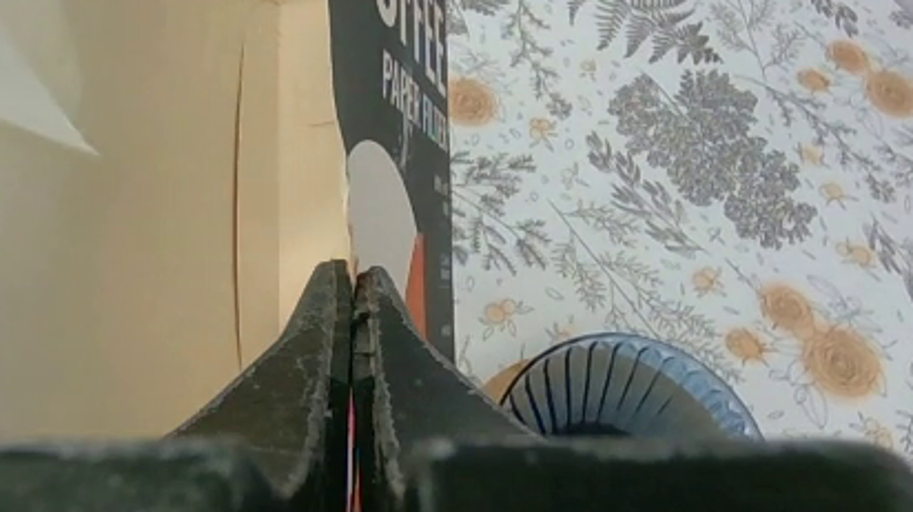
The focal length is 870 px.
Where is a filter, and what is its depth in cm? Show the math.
Pixel: (606, 382)
Edges: (511, 383), (728, 387)
Span in the image = √((728 − 511)² + (387 − 383)²) = 217 px
Actual span ≈ 7.6 cm
Distance from the camera = focal length × actual span / span in the image = 870 × 7.6 / 217 = 30.5 cm
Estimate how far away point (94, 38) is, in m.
0.184
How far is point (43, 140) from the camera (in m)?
0.172
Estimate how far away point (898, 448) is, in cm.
48.0
